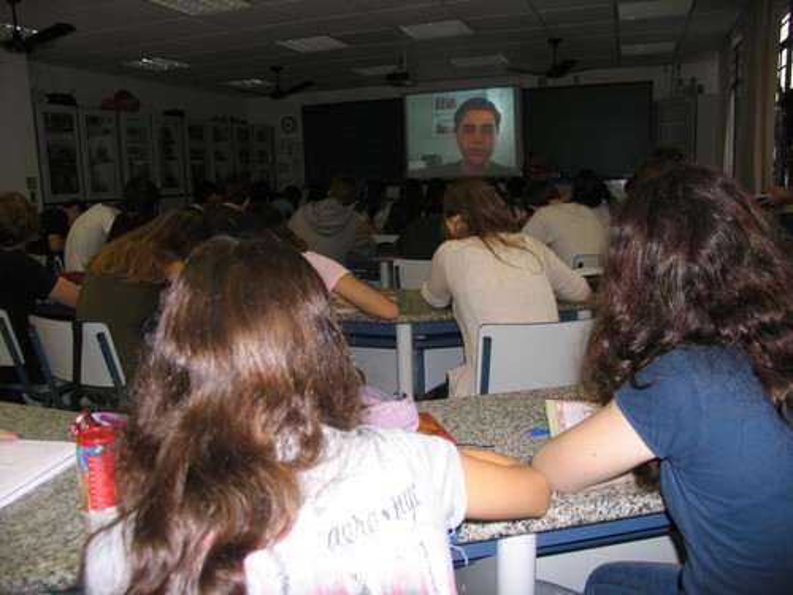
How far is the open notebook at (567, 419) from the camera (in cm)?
135.4
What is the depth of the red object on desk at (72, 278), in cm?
355.9
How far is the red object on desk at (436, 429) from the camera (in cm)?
125.9
